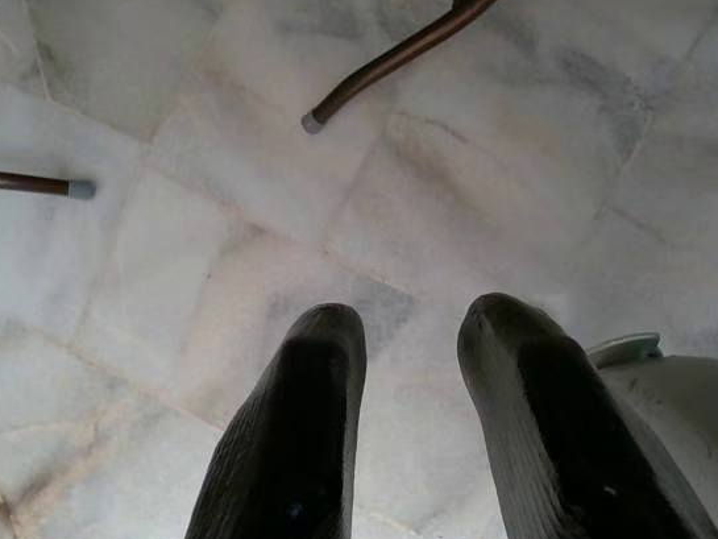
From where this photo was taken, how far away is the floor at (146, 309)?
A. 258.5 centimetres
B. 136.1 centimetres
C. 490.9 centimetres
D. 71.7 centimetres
D

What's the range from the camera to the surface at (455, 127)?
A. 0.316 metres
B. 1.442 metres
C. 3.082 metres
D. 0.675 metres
D

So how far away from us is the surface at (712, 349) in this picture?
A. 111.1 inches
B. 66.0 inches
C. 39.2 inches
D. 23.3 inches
D

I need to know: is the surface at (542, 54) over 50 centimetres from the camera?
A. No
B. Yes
B

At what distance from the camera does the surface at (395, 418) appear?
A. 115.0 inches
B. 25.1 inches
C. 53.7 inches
B

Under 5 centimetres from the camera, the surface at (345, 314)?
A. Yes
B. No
B

